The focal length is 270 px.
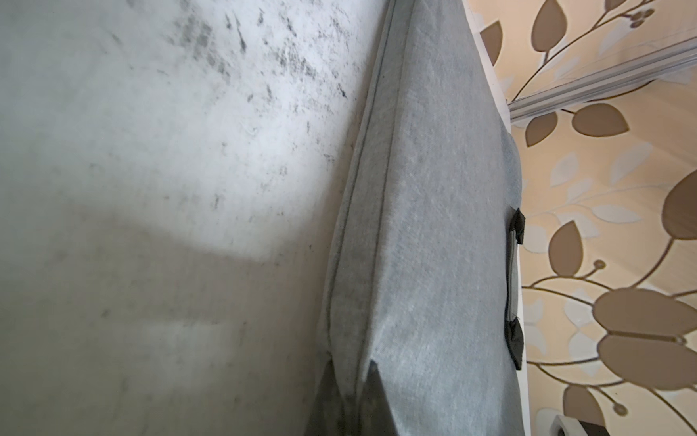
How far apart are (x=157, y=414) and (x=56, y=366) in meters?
0.03

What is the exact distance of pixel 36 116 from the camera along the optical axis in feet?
0.22

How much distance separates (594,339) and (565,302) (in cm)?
7.0

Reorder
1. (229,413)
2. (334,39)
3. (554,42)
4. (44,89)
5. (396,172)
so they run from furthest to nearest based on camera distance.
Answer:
(554,42)
(334,39)
(396,172)
(229,413)
(44,89)

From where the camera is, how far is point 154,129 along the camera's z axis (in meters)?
0.09

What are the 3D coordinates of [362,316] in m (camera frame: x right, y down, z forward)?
(0.005, 0.034, 0.096)

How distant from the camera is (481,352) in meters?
0.20

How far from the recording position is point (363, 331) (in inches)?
3.68

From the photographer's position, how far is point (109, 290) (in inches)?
2.91

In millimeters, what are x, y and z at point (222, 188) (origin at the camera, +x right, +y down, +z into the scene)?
(-47, -10, 100)

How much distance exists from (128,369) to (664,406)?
27.57 inches

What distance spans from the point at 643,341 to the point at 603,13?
0.53 m

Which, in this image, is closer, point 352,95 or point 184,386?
point 184,386

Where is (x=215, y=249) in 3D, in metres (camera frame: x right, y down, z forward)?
(-0.048, 0.011, 0.096)

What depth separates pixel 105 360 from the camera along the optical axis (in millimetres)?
72

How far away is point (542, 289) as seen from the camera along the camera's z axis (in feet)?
1.80

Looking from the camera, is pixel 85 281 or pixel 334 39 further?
pixel 334 39

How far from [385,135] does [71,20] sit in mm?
112

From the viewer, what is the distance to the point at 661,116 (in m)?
0.50

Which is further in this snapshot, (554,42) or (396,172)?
(554,42)

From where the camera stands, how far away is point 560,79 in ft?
1.91

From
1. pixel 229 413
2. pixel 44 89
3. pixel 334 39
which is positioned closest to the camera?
pixel 44 89

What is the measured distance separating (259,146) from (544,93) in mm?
738
